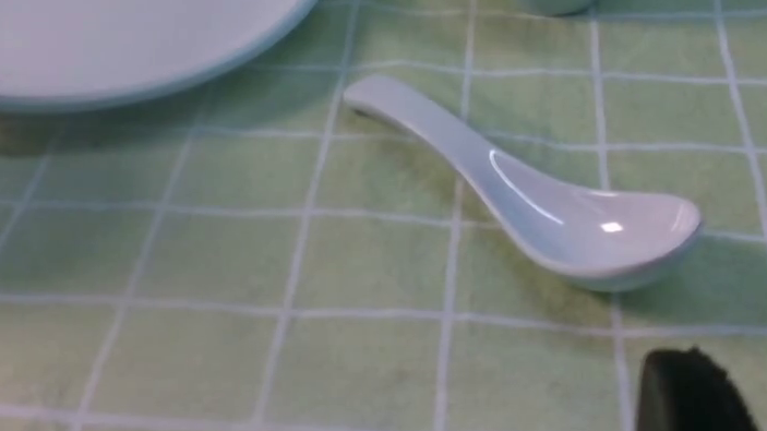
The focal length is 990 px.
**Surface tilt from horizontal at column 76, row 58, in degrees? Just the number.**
2

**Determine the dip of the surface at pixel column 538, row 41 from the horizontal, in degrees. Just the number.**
0

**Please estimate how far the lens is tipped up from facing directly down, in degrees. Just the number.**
45

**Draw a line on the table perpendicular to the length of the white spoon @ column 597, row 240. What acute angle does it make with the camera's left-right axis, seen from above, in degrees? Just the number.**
43

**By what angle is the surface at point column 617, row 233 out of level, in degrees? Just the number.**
26

